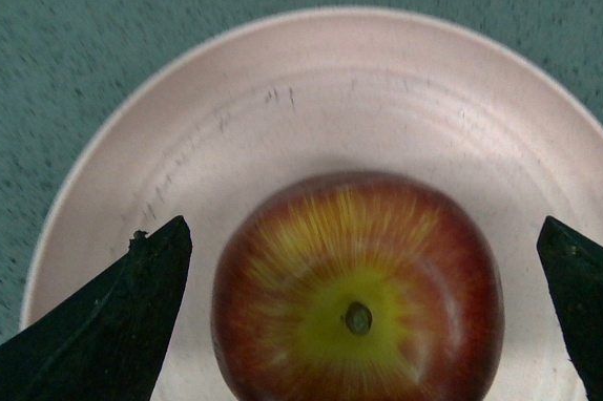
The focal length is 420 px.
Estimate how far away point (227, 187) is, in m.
0.17
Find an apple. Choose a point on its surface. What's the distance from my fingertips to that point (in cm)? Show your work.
Where the fingertips would meet: at (364, 231), depth ~ 10.2 cm
Apple: at (356, 291), depth ~ 9.4 cm
Ahead = object depth - fingertip depth = 9.4 - 10.2 = -0.8 cm
Right of the fingertips ~ -0.2 cm
Down from the fingertips ~ 1.2 cm
Total distance = sqrt(ahead**2 + right**2 + down**2) = sqrt((-0.8)**2 + (-0.2)**2 + 1.2**2) = 1.5 cm
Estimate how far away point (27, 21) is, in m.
0.20
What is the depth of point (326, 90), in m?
0.18
